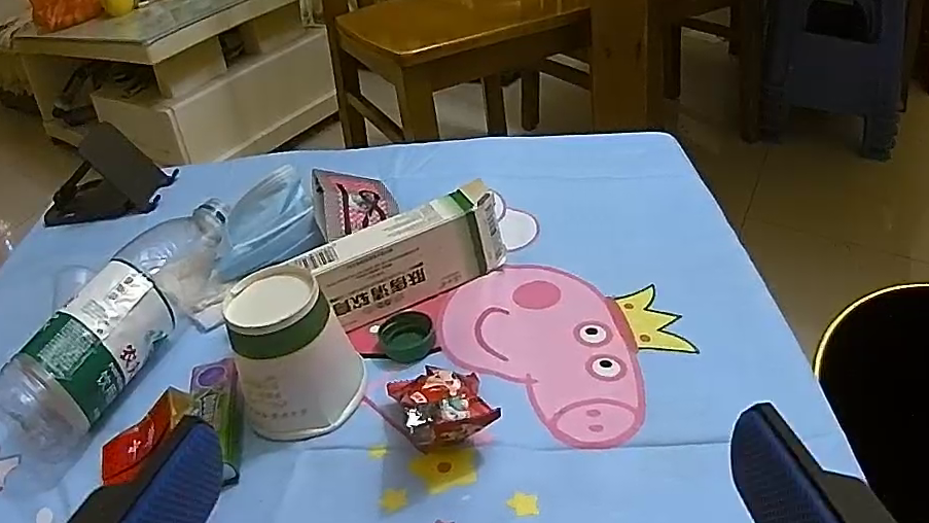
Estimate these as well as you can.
Would pushing the green cap @ [405, 336] toward the blue face mask send it rightward in this image?
no

To grab the red candy wrapper from the side while staying clear of the upside-down paper cup, approach from its right or left side, camera's view?
right

Is the upside-down paper cup's center x pixel coordinate greater than the empty plastic bottle @ [95, 344]'s?
yes

If y grows downward from the top of the photo, does the red candy wrapper have a smaller y than the blue face mask?
no

With x set to the green cap @ [405, 336]'s center column, would img[:, :x] contain the blue face mask's center?
yes

Would taping a card over the left half of the image leave the empty plastic bottle @ [95, 344] mostly uncovered?
no

